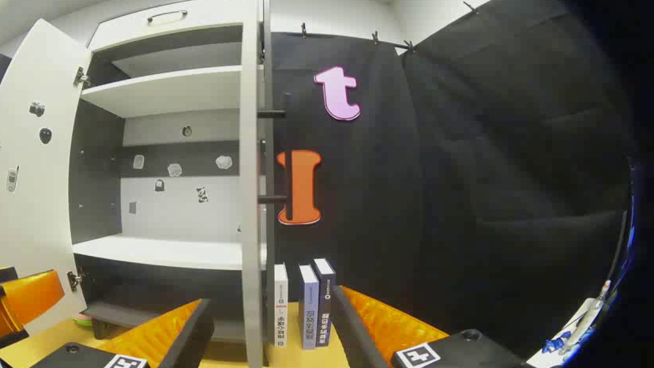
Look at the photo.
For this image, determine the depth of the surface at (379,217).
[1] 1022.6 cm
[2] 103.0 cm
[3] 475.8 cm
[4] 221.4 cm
[2] 103.0 cm
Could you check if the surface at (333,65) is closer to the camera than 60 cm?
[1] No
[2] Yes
[1] No
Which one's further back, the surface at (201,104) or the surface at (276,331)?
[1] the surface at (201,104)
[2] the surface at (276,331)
[1] the surface at (201,104)
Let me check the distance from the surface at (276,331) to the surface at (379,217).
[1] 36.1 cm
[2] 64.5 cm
[2] 64.5 cm
